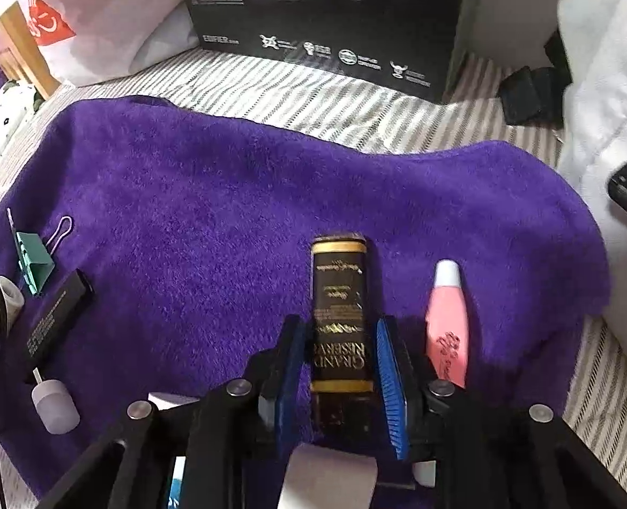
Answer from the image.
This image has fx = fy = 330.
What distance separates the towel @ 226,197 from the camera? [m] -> ~0.160 meters.
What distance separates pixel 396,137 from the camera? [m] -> ~0.174 meters.
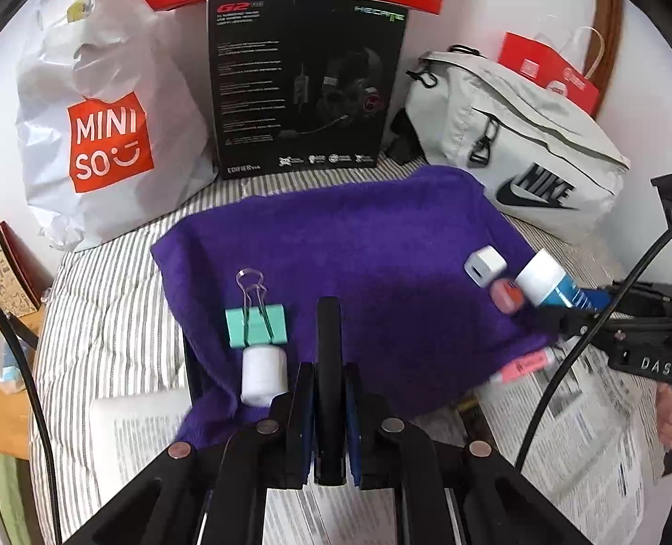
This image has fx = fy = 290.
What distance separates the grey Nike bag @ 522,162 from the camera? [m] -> ~0.285 meters.
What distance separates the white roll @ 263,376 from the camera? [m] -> ~0.154 meters.
